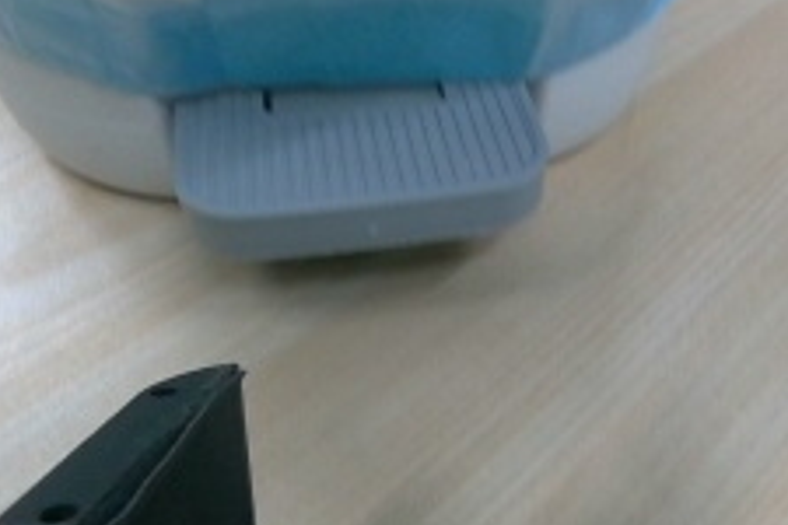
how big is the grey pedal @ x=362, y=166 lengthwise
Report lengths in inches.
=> 2.6in
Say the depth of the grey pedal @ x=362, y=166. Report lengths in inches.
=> 5.5in
